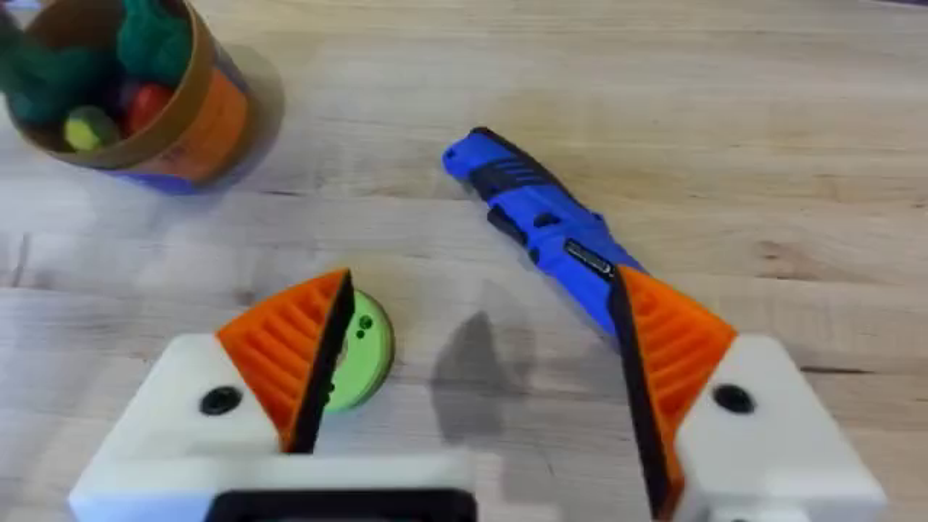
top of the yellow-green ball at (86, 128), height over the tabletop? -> 9.9 cm
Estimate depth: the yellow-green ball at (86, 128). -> 33.6 cm
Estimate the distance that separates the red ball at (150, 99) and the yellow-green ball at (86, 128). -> 4.9 cm
